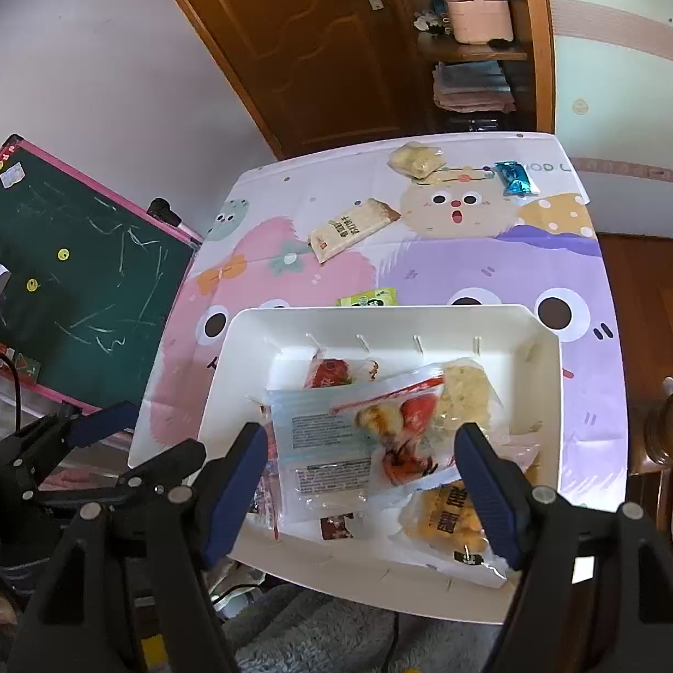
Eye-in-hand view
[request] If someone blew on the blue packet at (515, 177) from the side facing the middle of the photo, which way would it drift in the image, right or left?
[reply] right
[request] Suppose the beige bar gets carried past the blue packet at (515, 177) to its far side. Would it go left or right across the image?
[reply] right
